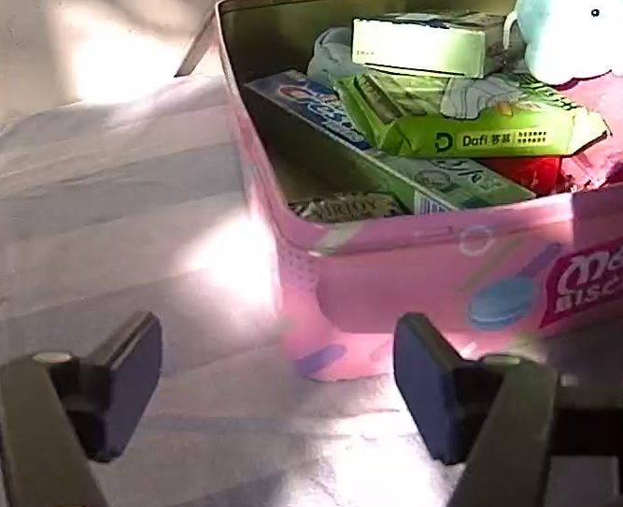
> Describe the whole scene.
A pink tin holding several packets and boxes, including a bright green packet marked Dafi, sits on a pale striped cloth. Two dark gripper jaws reach in from the bottom of the view. Patches of bright sunlight fall across the cloth and the tin.
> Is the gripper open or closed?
The gripper is open, with a wide gap between its two jaws.
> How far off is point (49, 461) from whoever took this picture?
7.4 centimeters
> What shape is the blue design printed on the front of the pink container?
The blue design is a rounded oval, like a macaron.
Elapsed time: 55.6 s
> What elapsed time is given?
The elapsed time given is 55.6 s.
